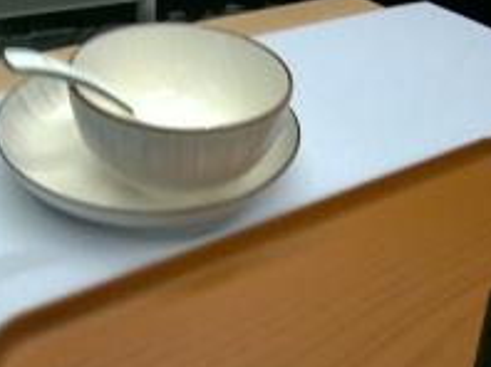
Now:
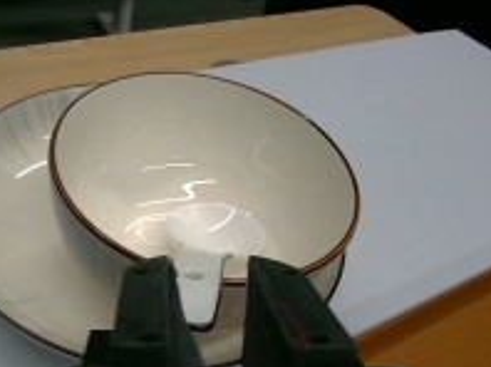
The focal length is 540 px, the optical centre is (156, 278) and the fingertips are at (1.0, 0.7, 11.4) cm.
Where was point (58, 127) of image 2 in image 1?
[73, 58]
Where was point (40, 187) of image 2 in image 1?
[68, 126]
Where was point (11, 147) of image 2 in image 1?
[44, 104]
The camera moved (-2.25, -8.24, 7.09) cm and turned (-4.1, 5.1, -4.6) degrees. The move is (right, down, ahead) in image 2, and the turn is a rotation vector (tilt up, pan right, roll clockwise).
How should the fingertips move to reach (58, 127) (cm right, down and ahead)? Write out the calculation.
In image 1: (73, 58)
Lens distortion: small
With the camera's turn undone = (73, 58) rotated by (4.1, -5.1, 4.6) degrees = (40, -1)
Parallax in y = -1 - 127 = -128 px
Pixels from centre = -1 - 278 = -279 px
Depth = (focal length × move down - pixels from centre × move ahead) / parallax = (540 × (-8.24) - (-279) × 7.09) / (-128) = (-4449.6 - (-1978.11)) / (-128) = -2471.49 / (-128) = 19.3 cm
Right of the camera = (x - centre x) × depth / focal length = (58 - 156) × 19.3 / 540 = -3.5 cm
Down from the camera = (y - centre y) × depth / focal length = (127 - 278) × 19.3 / 540 = -5.4 cm
Offset = (right, down, depth) - fingertips = (-3.5, -5.4, 19.3) - (1.0, 0.7, 11.4) = (-4.5, -6.1, 7.9) cm
Between the fingers? no
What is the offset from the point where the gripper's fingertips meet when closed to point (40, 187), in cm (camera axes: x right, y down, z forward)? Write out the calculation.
In image 1: (68, 126)
Lens distortion: small
With the camera's turn undone = (68, 126) rotated by (4.1, -5.1, 4.6) degrees = (30, 71)
Parallax in y = 71 - 187 = -116 px
Pixels from centre = 71 - 278 = -207 px
Depth = (focal length × move down - pixels from centre × move ahead) / parallax = (540 × (-8.24) - (-207) × 7.09) / (-116) = (-4449.6 - (-1467.63)) / (-116) = -2981.97 / (-116) = 25.7 cm
Right of the camera = (x - centre x) × depth / focal length = (40 - 156) × 25.7 / 540 = -5.5 cm
Down from the camera = (y - centre y) × depth / focal length = (187 - 278) × 25.7 / 540 = -4.3 cm
Offset = (right, down, depth) - fingertips = (-5.5, -4.3, 25.7) - (1.0, 0.7, 11.4) = (-6.5, -5.0, 14.3) cm
Between the fingers? no
